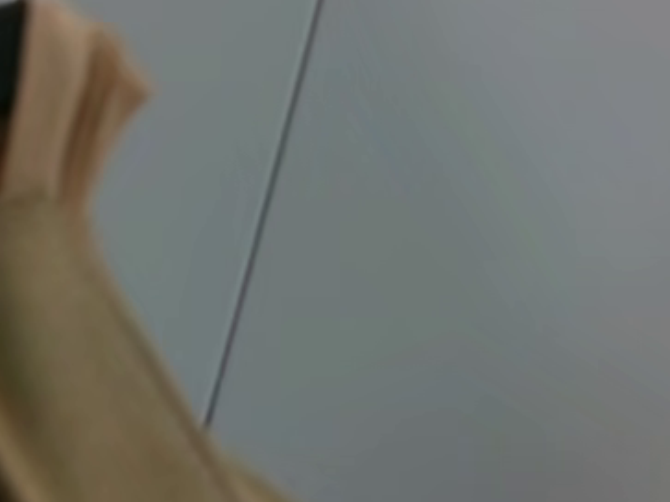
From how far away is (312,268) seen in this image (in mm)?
509

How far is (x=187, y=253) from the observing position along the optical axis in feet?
1.746

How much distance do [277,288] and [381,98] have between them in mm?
99

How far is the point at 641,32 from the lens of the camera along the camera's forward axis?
476mm

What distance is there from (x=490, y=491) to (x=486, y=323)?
7.1cm

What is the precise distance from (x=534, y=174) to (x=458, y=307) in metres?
0.066

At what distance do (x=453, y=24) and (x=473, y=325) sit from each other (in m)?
0.137

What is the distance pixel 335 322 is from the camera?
1.640ft

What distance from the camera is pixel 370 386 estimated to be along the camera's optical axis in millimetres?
487

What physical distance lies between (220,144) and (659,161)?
7.96 inches

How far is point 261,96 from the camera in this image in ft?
1.744

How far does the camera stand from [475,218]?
486 millimetres

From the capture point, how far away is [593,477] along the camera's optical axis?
1.468 feet

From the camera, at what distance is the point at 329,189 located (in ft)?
1.683

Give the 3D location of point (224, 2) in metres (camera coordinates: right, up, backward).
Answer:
(-0.053, 0.120, -0.546)

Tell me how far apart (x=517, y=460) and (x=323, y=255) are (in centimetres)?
12.7

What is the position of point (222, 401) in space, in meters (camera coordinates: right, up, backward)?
(-0.052, -0.069, -0.513)

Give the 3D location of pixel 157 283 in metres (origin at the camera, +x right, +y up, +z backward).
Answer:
(-0.085, -0.016, -0.535)
